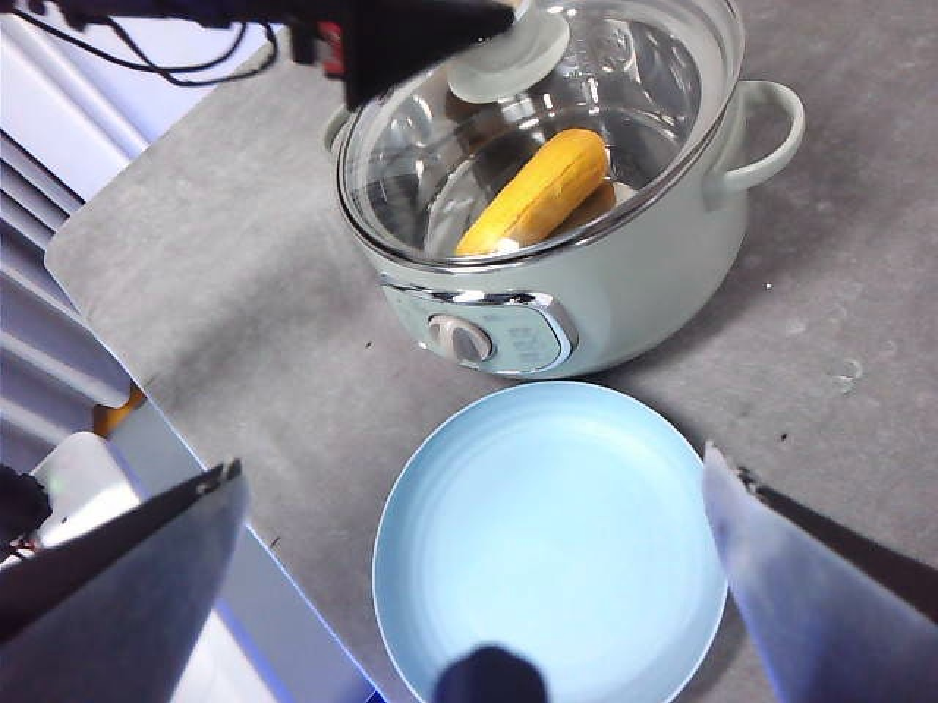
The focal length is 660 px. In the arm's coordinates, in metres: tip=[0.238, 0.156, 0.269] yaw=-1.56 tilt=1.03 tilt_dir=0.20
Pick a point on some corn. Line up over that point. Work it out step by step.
Corn: pixel (534, 194)
Where the gripper would land: (623, 692)
Gap right in the image ≈ -0.013 m
Gap up in the image ≈ 0.271 m
Image right, in the arm's axes = (cos(yaw), sin(yaw)) = (cos(-1.56), sin(-1.56)) = (0.011, -1.000)
Image up, in the arm's axes = (-sin(yaw), cos(yaw)) = (1.000, 0.011)
Move = gap right · image right + gap up · image up = -0.013 · (0.011, -1.000) + 0.271 · (1.000, 0.011) = (0.271, 0.016) m
Target = tip + move = (0.238, 0.156) + (0.271, 0.016) = (0.509, 0.172) m
Distance to move = √(0.271² + 0.016²) = 0.271 m
Lined up to begin with (within 0.02 m)? 0.271 ≥ 0.02, so no
